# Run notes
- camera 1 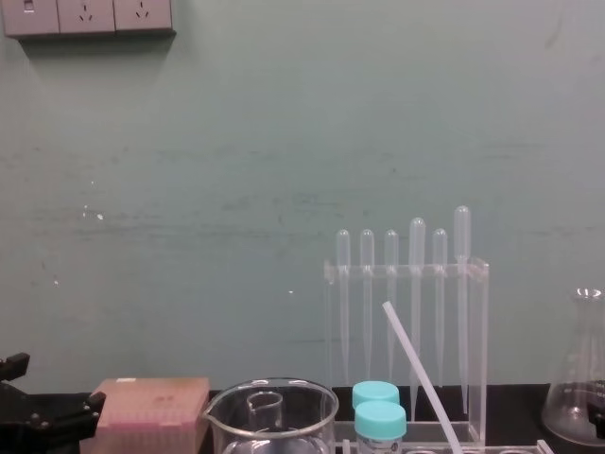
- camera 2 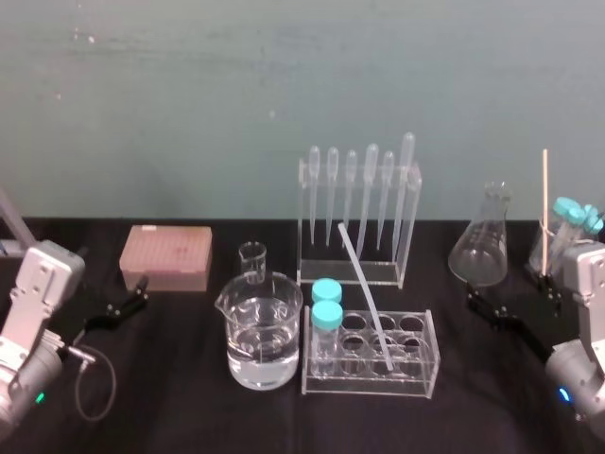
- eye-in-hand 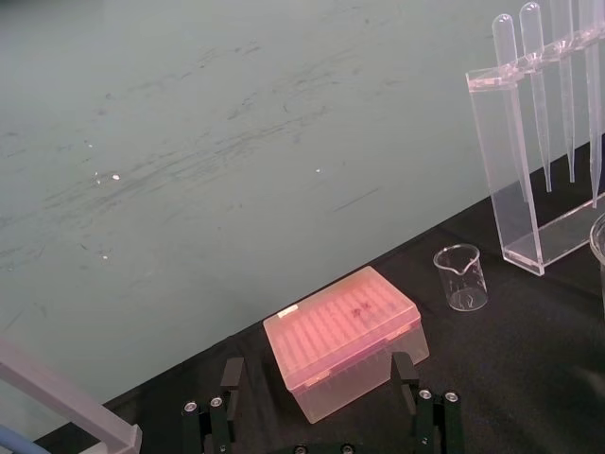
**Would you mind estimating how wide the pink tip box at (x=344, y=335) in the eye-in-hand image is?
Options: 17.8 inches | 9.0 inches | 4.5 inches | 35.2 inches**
4.5 inches

